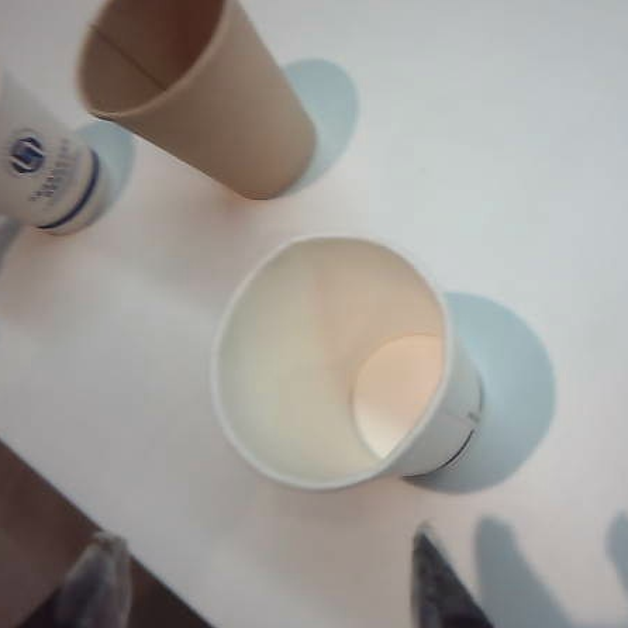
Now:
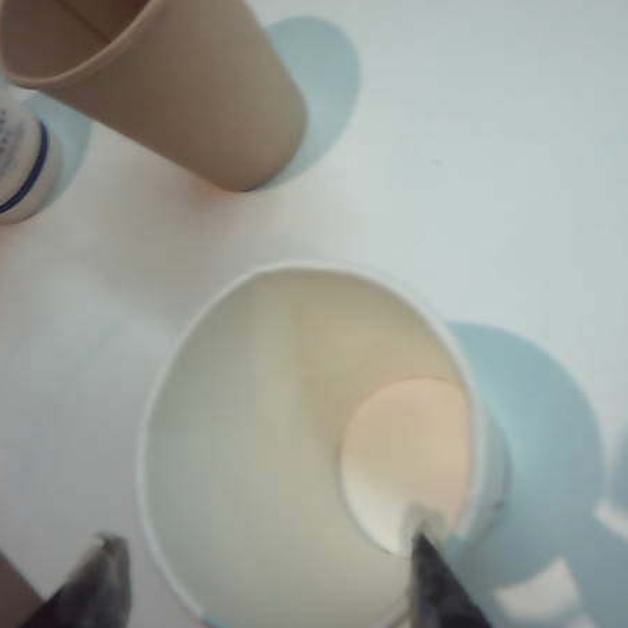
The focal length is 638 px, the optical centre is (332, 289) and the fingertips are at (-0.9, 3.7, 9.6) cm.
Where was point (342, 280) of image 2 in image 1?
[359, 247]
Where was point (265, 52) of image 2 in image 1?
[283, 88]
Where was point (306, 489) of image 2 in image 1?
[326, 415]
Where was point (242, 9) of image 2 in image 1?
[267, 56]
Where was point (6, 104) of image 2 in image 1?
[67, 136]
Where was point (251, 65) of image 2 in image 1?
[274, 98]
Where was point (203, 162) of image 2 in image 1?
[233, 177]
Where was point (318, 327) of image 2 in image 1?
[335, 286]
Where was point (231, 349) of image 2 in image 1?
[273, 301]
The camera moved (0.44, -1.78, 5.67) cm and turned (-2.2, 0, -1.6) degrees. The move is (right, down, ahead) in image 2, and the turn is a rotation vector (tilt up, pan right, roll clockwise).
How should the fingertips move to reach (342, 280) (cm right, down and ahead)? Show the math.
Same point in image 1: (359, 247)
Lens distortion: small
Corrected for the turn = (359, 247) rotated by (2.2, 0, 1.6) degrees = (361, 223)
Disparity in y = 223 − 280 = -57 px
Pixels from centre = 223 − 289 = -66 px
Depth = (focal length × move down − pixels from centre × move ahead) / disparity = (638 × (-1.78) − (-66) × 5.67) / (-57) = (-1135.64 − (-374.22)) / (-57) = -761.42 / (-57) = 13.4 cm
Right of the camera = (x − centre x) × depth / focal length = (342 − 332) × 13.4 / 638 = 0.2 cm
Down from the camera = (y − centre y) × depth / focal length = (280 − 289) × 13.4 / 638 = -0.2 cm
Offset = (right, down, depth) − fingertips = (0.2, -0.2, 13.4) − (-0.9, 3.7, 9.6) = (1.1, -3.9, 3.8) cm
Is that point where the fingertips would close? no
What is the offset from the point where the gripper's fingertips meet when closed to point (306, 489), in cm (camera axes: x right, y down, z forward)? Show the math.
Same point in image 1: (326, 415)
Lens distortion: small
Corrected for the turn = (326, 415) rotated by (2.2, 0, 1.6) degrees = (323, 390)
Disparity in y = 390 − 489 = -99 px
Pixels from centre = 390 − 289 = 101 px
Depth = (focal length × move down − pixels from centre × move ahead) / disparity = (638 × (-1.78) − 101 × 5.67) / (-99) = (-1135.64 − 572.67) / (-99) = -1708.31 / (-99) = 17.3 cm
Right of the camera = (x − centre x) × depth / focal length = (306 − 332) × 17.3 / 638 = -0.7 cm
Down from the camera = (y − centre y) × depth / focal length = (489 − 289) × 17.3 / 638 = 5.4 cm
Offset = (right, down, depth) − fingertips = (-0.7, 5.4, 17.3) − (-0.9, 3.7, 9.6) = (0.2, 1.7, 7.7) cm
Is that point where the fingertips would close? no
